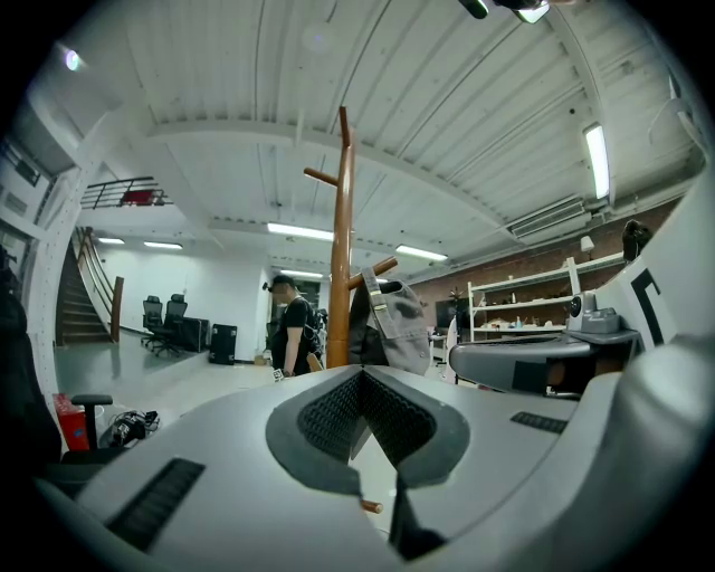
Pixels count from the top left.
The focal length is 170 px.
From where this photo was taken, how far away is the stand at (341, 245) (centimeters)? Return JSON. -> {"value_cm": 26.8}
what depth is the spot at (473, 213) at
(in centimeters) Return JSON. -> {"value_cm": 204.0}
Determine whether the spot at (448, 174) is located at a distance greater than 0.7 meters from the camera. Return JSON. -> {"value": true}
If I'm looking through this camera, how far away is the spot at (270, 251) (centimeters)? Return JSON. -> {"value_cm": 405.2}
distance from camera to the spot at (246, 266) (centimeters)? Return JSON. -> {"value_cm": 358.5}
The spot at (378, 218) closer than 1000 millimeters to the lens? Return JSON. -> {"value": false}
